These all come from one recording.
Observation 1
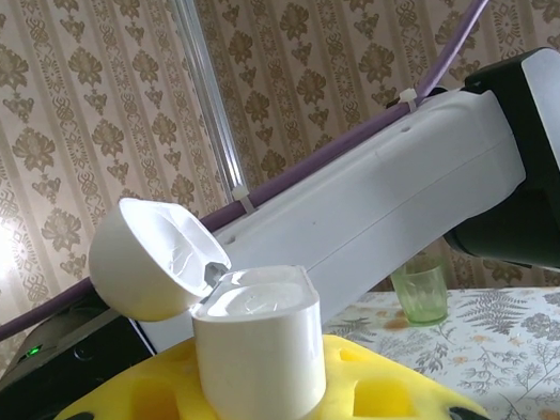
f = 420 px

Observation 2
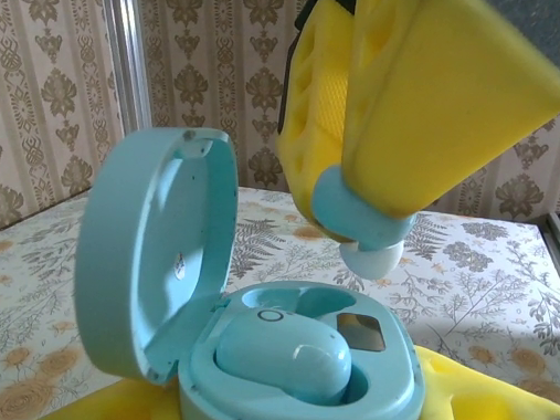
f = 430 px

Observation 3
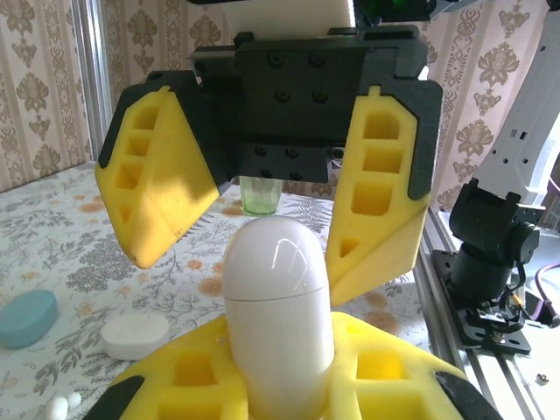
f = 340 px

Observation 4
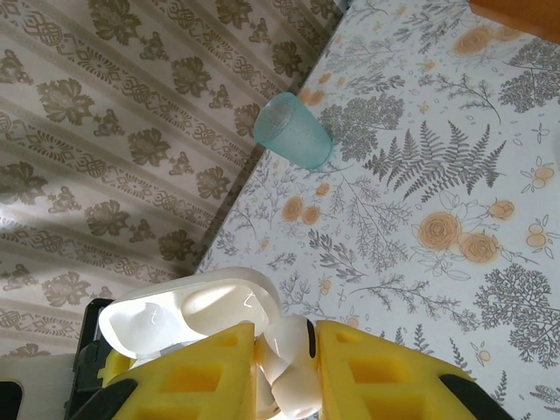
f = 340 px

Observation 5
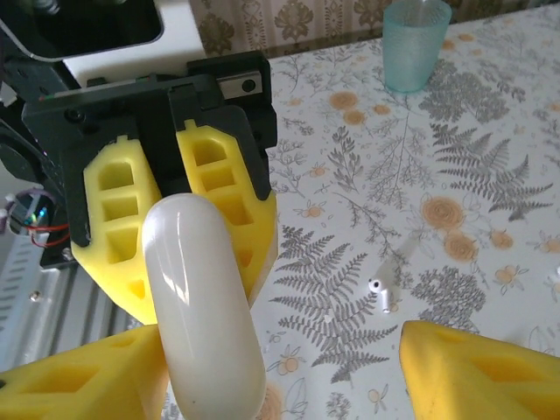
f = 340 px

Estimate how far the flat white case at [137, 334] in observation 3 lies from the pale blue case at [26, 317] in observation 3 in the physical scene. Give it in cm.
10.8cm

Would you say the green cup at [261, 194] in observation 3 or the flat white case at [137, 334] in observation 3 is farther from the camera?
The green cup

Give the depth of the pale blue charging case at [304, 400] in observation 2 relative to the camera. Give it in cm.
6.8cm

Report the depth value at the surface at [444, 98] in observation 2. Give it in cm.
6.9cm

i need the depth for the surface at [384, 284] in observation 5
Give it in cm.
30.7cm

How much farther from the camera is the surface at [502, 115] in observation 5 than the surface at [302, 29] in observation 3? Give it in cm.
28.1cm

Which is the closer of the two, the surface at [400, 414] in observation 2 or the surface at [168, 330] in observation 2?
The surface at [400, 414] in observation 2

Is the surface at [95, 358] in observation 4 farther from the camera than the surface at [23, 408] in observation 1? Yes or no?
Yes

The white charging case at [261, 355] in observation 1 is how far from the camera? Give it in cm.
5.9cm

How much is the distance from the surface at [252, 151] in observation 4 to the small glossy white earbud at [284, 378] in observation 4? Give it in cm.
63.7cm

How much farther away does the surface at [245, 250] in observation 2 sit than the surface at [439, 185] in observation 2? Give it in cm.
46.8cm

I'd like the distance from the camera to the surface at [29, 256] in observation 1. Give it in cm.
62.4cm

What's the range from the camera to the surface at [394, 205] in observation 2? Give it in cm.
7.7cm

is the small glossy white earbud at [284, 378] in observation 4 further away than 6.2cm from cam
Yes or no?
Yes

